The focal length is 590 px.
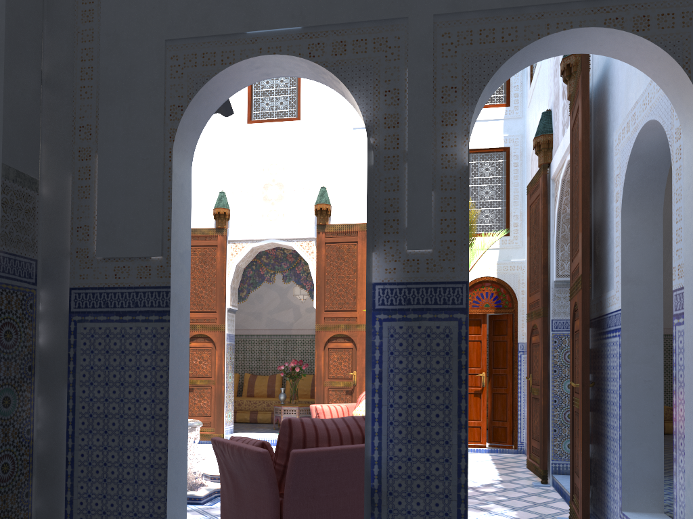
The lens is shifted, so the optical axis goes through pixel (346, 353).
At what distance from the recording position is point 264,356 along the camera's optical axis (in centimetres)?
926

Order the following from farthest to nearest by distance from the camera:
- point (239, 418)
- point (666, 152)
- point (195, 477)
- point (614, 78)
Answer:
1. point (239, 418)
2. point (195, 477)
3. point (614, 78)
4. point (666, 152)

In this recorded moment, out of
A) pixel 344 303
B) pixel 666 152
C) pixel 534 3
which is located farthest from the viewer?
pixel 344 303

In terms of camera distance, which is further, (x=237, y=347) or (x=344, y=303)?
(x=237, y=347)

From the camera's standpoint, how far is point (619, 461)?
2.75 metres

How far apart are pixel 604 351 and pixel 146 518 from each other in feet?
7.58

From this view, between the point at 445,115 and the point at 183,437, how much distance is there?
1.40m

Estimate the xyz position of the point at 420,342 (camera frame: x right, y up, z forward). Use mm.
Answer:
(243, 35, 1946)

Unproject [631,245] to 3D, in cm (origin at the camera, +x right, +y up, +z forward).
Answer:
(132, 50, 274)

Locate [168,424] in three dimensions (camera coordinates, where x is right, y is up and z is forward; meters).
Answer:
(-0.63, -0.25, 2.09)

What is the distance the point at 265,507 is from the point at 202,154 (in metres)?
5.51

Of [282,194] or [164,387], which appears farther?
[282,194]

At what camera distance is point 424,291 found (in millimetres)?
1948

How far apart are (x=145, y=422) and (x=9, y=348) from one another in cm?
53

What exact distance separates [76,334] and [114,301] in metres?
0.19

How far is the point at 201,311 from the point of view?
22.7 feet

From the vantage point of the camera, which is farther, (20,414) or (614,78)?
(614,78)

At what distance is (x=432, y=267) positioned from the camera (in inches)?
76.6

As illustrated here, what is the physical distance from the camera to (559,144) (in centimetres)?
435

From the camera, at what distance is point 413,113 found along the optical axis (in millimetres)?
1962

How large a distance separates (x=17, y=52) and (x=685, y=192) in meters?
2.29

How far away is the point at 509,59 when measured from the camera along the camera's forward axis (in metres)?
1.78

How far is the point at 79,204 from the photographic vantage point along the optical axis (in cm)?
218
